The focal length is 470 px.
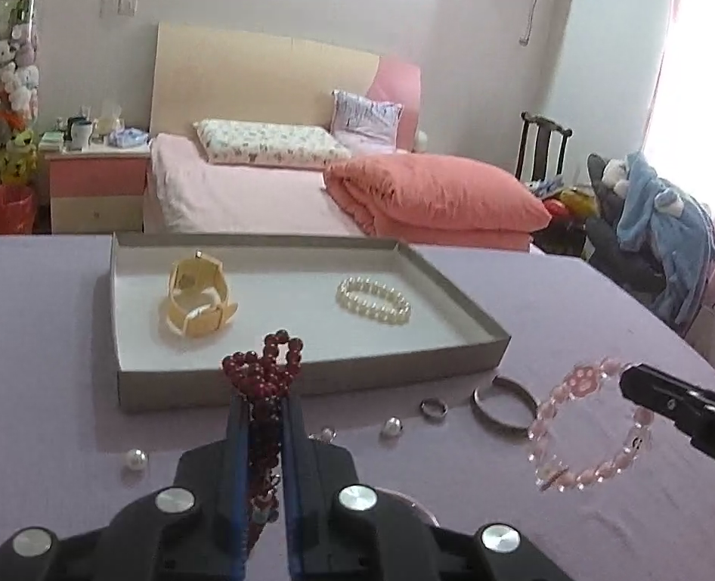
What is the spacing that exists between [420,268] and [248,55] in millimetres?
1961

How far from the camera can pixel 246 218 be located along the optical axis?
1378mm

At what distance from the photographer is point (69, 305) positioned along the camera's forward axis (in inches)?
13.28

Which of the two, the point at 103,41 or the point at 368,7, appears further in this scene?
the point at 368,7

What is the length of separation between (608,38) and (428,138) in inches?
58.84

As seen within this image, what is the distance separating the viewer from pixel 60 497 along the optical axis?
19.2 centimetres

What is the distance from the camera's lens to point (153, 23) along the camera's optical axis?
177.6 cm

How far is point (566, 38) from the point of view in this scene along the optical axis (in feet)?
8.968

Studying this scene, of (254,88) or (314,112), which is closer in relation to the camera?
(254,88)

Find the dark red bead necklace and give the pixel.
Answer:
(267,367)

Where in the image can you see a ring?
(434, 408)

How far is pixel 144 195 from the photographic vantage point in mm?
1832

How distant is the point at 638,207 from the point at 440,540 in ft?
7.477

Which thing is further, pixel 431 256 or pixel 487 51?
pixel 487 51

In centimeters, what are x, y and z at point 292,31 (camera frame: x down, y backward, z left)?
(-133.4, -211.3, 28.2)

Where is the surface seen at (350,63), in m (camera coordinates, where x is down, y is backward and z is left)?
(-1.206, -2.283, -0.004)

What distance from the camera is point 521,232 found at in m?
1.628

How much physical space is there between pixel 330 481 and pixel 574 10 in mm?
3609

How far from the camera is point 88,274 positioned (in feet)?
1.260
